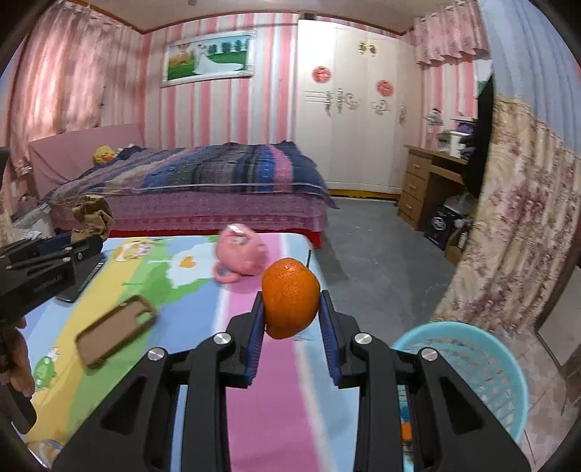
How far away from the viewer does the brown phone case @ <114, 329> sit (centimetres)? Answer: approx. 23.2 centimetres
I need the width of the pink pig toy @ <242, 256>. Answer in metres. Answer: approx. 0.091 metres
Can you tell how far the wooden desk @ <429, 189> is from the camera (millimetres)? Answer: approx. 1626 millimetres
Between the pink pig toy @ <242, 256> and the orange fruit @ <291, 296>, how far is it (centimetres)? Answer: approx. 25.2 centimetres
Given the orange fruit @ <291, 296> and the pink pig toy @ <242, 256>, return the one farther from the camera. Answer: the pink pig toy
